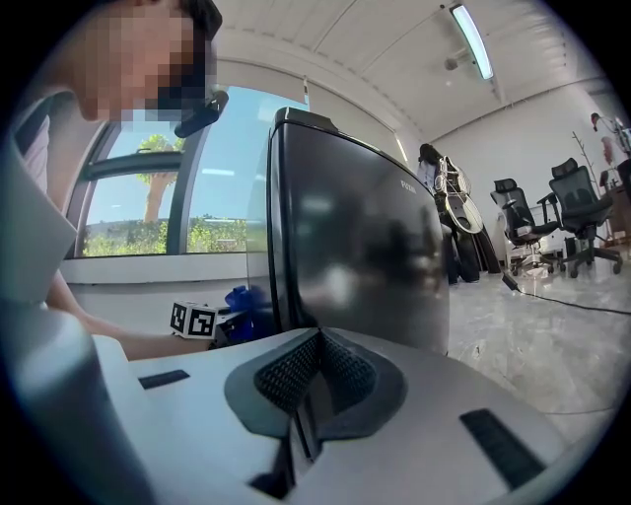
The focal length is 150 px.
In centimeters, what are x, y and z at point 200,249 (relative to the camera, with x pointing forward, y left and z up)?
(74.8, 70.5, 3.2)

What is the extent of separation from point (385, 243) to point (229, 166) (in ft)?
3.834

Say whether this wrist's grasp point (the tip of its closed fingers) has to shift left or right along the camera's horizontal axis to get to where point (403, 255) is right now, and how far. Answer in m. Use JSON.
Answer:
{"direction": "right", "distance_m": 0.109}

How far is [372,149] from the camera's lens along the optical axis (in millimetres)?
183

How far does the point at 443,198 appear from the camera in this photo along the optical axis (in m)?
1.179

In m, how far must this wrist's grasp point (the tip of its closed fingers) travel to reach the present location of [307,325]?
0.011

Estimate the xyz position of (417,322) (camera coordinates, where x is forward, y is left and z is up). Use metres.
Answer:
(0.172, -0.133, -0.092)

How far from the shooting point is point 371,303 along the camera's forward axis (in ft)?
0.457

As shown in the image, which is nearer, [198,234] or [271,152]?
[271,152]

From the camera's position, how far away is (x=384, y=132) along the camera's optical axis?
1.868 m

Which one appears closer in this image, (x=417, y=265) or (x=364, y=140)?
(x=417, y=265)

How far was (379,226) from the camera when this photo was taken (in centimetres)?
16.2

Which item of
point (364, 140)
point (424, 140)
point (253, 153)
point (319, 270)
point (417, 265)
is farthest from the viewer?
point (424, 140)

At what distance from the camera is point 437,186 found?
118.8 centimetres

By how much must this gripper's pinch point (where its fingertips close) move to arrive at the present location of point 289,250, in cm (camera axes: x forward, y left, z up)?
(1.3, 1.8, 5.7)

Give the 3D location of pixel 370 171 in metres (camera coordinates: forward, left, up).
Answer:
(0.171, -0.065, 0.107)

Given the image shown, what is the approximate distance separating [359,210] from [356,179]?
3.9cm

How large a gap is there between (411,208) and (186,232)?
3.365 ft

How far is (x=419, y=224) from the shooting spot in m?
0.211

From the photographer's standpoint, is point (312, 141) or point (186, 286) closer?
point (312, 141)

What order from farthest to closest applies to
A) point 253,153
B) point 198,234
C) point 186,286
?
point 253,153
point 198,234
point 186,286

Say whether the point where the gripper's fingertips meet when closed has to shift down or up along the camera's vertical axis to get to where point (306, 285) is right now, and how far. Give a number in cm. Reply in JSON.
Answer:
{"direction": "up", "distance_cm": 2.8}

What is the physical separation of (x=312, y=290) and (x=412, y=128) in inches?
142.67

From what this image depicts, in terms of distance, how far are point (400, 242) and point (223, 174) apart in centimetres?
114.0

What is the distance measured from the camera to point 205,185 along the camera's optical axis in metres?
0.772

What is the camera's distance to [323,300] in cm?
12.2

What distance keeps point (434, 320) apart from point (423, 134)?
3.915 m
